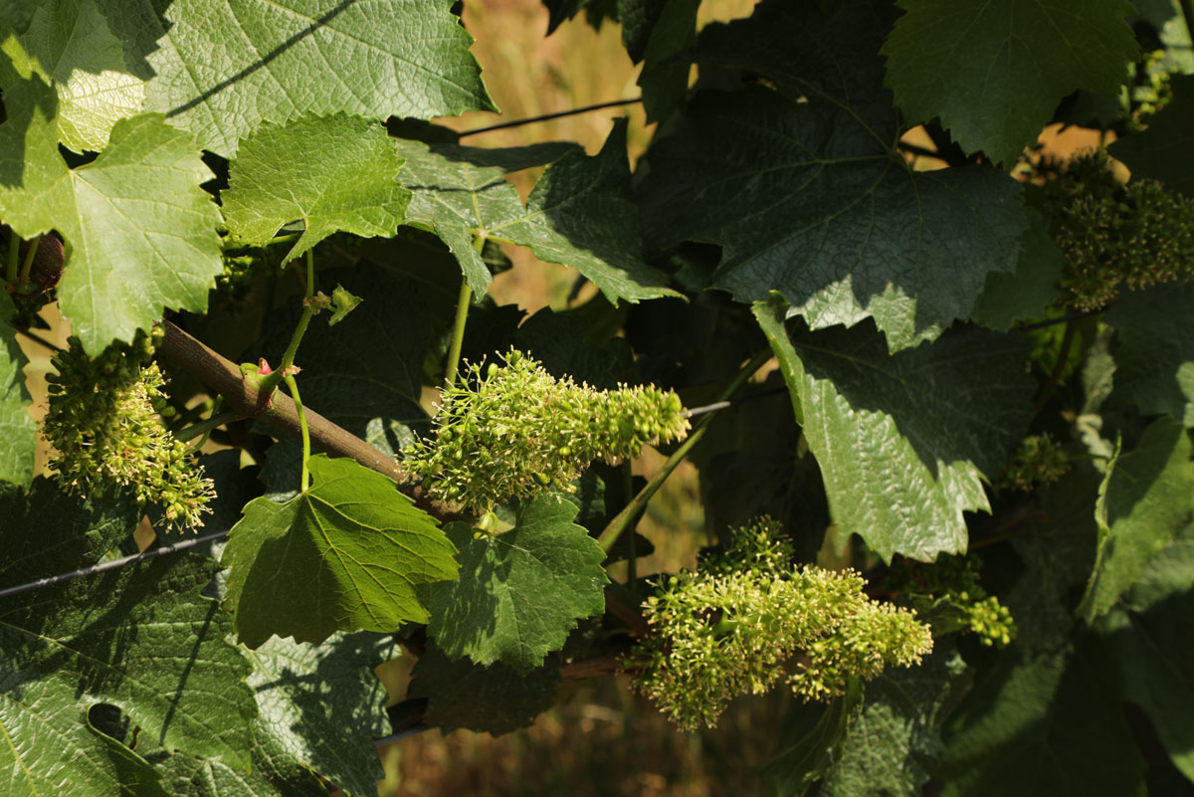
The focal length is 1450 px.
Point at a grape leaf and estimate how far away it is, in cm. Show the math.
Position in the image: (549, 216)
Opposite edges: (404, 171), (667, 278)
Size in pixels = √((667 - 404)² + (278 - 171)²) = 284 px
Physical size ≈ 11.1 cm
Distance = focal length × physical size / size in pixels = 1450 × 11.1 / 284 = 56.7 cm
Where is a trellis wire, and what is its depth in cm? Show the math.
Position in the image: (551, 115)
Opposite edges: (459, 135), (640, 99)
Size in pixels = √((640 - 459)² + (135 - 99)²) = 185 px
Physical size ≈ 8.4 cm
Distance = focal length × physical size / size in pixels = 1450 × 8.4 / 185 = 65.8 cm
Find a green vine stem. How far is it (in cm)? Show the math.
Position in the image: (676, 456)
Opposite edges: (602, 549), (769, 348)
Size in pixels = √((769 - 602)² + (549 - 348)²) = 261 px
Physical size ≈ 10.0 cm
Distance = focal length × physical size / size in pixels = 1450 × 10.0 / 261 = 55.6 cm
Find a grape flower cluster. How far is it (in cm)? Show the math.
Position in the image: (765, 630)
Opposite edges: (632, 652), (925, 625)
Size in pixels = √((925 - 632)² + (652 - 625)²) = 294 px
Physical size ≈ 10.7 cm
Distance = focal length × physical size / size in pixels = 1450 × 10.7 / 294 = 52.8 cm
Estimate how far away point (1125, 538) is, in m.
0.61
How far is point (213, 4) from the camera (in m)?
0.52
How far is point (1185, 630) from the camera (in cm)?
73.2
